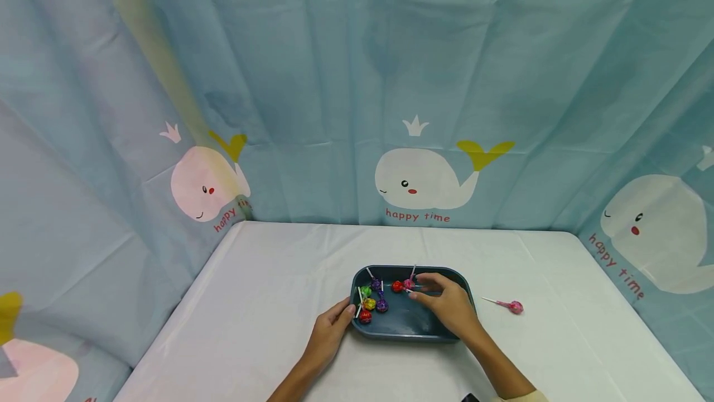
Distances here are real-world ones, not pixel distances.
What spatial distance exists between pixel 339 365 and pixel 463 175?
0.52 m

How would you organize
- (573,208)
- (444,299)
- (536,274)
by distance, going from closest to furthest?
(444,299) → (536,274) → (573,208)

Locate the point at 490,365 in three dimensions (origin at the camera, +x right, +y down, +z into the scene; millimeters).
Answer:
(188, 270, 384)

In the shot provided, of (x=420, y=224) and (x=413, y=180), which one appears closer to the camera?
(x=413, y=180)

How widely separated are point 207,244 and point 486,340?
26.85 inches

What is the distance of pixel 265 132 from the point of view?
1.942 ft

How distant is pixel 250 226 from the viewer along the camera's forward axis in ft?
2.58

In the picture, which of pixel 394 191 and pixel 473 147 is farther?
pixel 394 191

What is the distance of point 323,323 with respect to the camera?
47.9 centimetres

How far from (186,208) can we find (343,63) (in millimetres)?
507

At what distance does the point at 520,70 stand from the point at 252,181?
0.66 m

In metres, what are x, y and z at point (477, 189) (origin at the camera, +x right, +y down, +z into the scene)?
(0.288, -0.033, 0.659)

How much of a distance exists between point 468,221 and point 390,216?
0.22m

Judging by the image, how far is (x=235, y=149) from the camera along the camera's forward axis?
62.5 centimetres

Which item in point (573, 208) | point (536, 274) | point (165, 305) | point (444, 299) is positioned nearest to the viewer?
point (444, 299)

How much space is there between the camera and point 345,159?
632 millimetres

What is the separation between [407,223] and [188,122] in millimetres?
631

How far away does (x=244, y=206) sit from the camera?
0.82m

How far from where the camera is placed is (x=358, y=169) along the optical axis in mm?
647

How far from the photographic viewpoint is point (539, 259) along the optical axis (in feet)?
2.22

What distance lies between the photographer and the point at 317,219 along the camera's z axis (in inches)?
31.06

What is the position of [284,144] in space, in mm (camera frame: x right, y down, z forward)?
(-188, -148, 610)

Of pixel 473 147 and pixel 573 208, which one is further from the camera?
pixel 573 208
